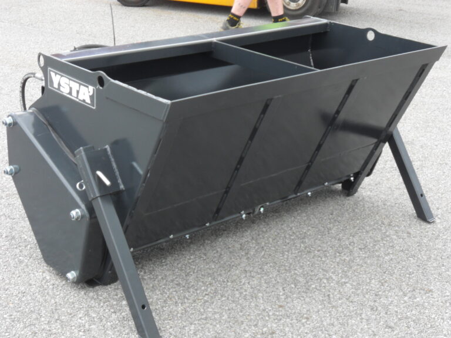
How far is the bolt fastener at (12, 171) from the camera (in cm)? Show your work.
Edge pixels: (3, 170), (19, 170)
Real size: about 6.0 cm
Size in pixels = 19 - 3 = 16 px
Focal length: about 820 px
Distance from the camera = focal length * real size / size in pixels = 820 * 6.0 / 16 = 307.5 cm
